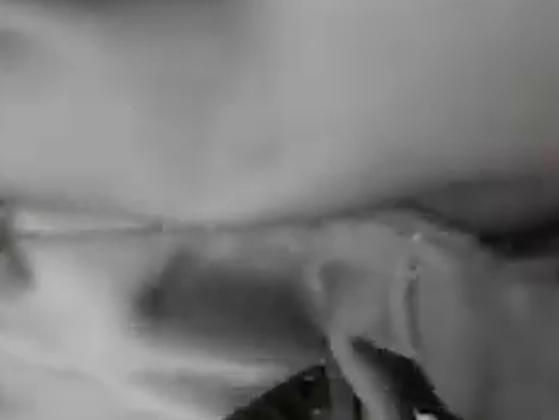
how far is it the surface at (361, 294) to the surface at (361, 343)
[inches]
0.3 in
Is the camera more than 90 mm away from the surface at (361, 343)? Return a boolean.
true
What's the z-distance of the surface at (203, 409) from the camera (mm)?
138 mm
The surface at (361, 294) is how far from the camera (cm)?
12.3 cm
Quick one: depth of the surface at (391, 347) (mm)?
121 mm
